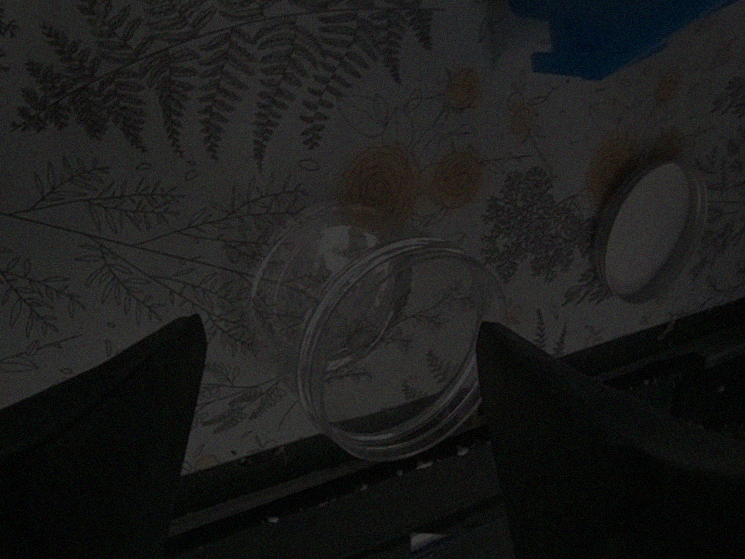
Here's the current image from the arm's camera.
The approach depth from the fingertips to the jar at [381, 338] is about 2.9 in.
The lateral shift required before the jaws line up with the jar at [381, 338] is 0.7 in to the right.
